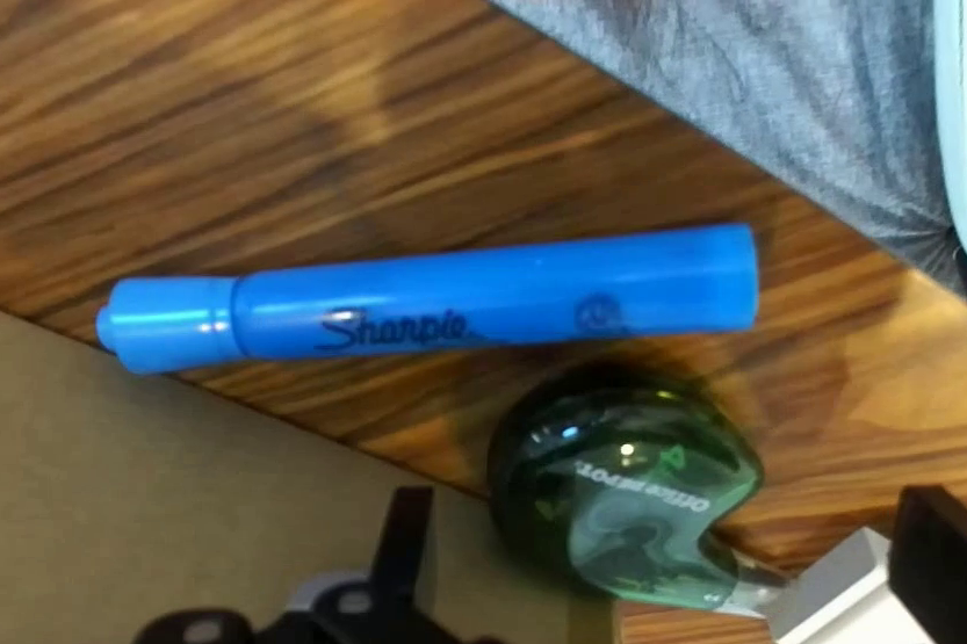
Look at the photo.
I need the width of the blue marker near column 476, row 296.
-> 1.7 centimetres
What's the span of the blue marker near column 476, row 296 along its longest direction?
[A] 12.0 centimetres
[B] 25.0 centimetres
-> [A]
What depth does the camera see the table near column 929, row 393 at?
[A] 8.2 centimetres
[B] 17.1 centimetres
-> [B]
